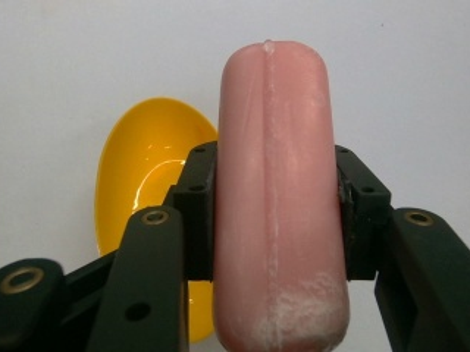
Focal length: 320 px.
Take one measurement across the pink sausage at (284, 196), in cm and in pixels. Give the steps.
True span ~ 3.2 cm
Opposite edges: (216, 196), (337, 196)
Span in pixels = 337 - 216 = 121 px
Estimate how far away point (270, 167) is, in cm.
8.2
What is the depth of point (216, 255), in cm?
8.2
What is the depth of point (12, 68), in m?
0.24
